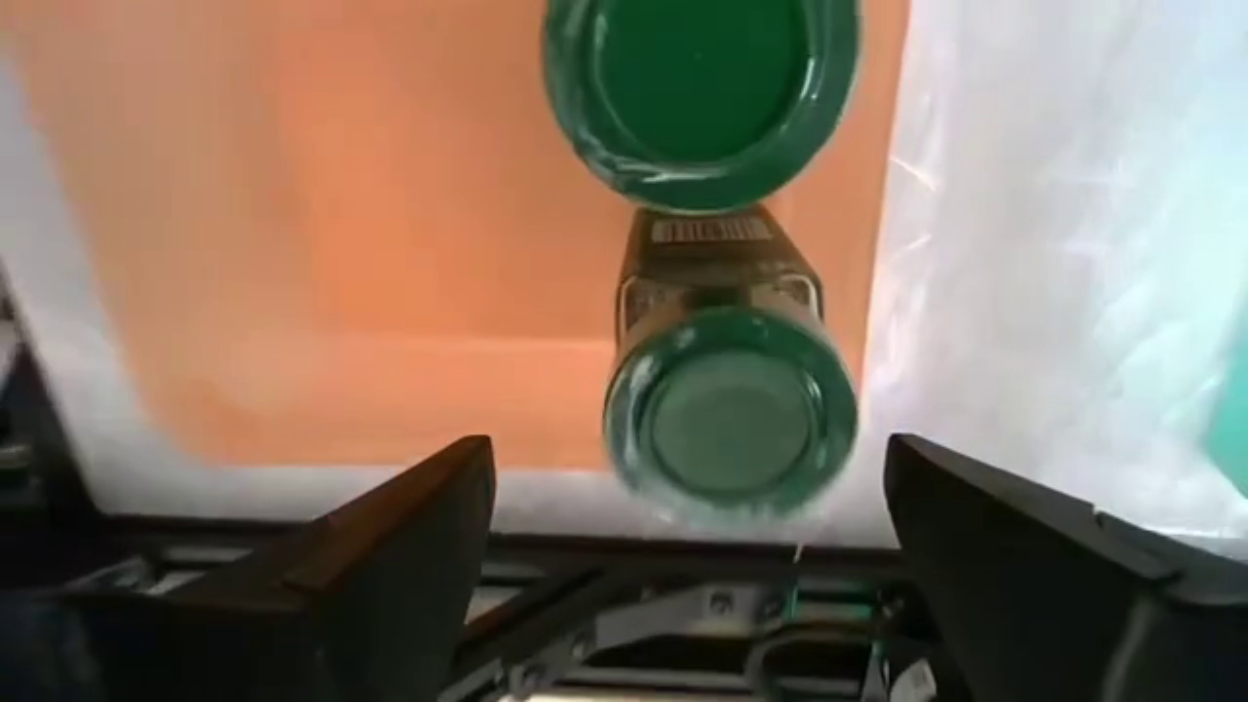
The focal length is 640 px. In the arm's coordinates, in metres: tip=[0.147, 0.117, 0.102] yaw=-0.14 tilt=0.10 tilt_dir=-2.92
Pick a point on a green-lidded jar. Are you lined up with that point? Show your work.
Green-lidded jar: at (699, 84)
Going straight down, the gripper lands at: (694, 460)
Error right in the picture ~ -0.001 m
Error up in the picture ~ 0.060 m
Picture right, in the arm's axes = (cos(yaw), sin(yaw)) = (cos(-0.14), sin(-0.14)) = (0.990, -0.140)
Picture up, in the arm's axes = (-sin(yaw), cos(yaw)) = (0.140, 0.990)
Move = error right * picture right + error up * picture up = -0.001 * (0.990, -0.140) + 0.060 * (0.140, 0.990) = (0.007, 0.060) m
Target = tip + move = (0.147, 0.117) + (0.007, 0.060) = (0.154, 0.177) m
Length of the move = sqrt(0.007**2 + 0.060**2) = 0.060 m
Lined up (within 0.02 m)? 0.060 >= 0.02, so no
